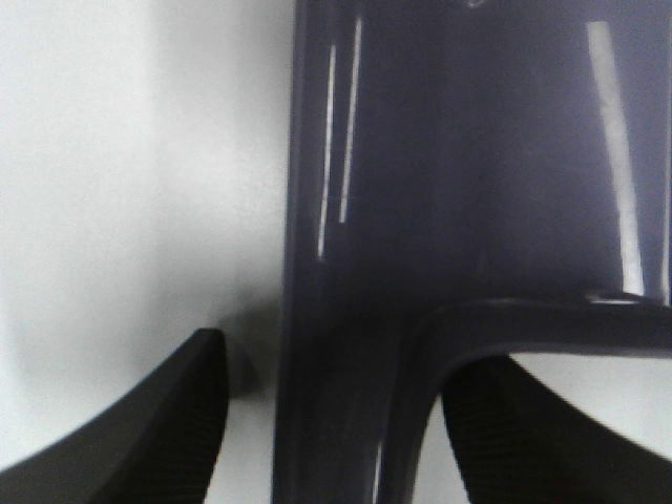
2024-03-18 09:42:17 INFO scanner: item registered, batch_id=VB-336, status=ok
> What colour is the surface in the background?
It is a pale grey-white.
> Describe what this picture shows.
A close-up shows a glossy, dark purple-grey object with a curved edge and bright streaks of reflected light, against a pale surface, with blurry black gripper fingertips at the bottom.
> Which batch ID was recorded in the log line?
The batch ID recorded was VB-336.
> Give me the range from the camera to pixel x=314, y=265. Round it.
Approx. 13 cm.
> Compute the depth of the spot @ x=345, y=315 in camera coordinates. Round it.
Approx. 13 cm.
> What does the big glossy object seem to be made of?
It looks like smooth, shiny plastic.
